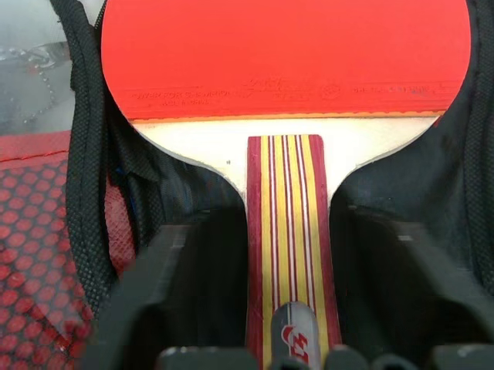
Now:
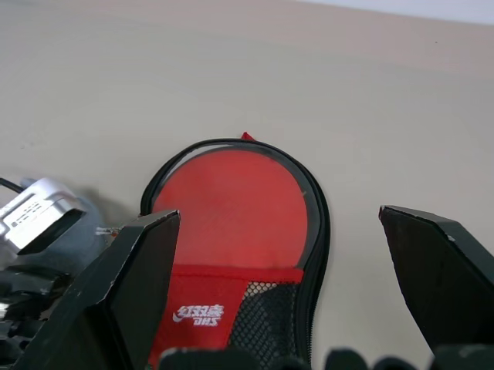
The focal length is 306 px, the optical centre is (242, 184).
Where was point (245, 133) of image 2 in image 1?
out of view
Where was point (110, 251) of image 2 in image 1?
on the gripper
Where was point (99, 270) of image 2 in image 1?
on the gripper
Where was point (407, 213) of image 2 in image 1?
on the gripper
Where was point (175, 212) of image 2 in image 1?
on the gripper
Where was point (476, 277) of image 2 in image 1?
on the gripper
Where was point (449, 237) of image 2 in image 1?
on the gripper
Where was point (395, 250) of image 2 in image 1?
on the gripper
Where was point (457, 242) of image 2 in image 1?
on the gripper
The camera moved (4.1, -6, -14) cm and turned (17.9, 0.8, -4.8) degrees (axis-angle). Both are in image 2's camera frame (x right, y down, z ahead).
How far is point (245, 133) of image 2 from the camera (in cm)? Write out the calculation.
Match in image 1: out of view, so can't triangulate
Depth by eye ≈ 34.5 cm
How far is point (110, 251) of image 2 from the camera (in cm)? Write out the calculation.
Match in image 1: it moves with the camera, so can't triangulate
Depth by eye ≈ 6.9 cm
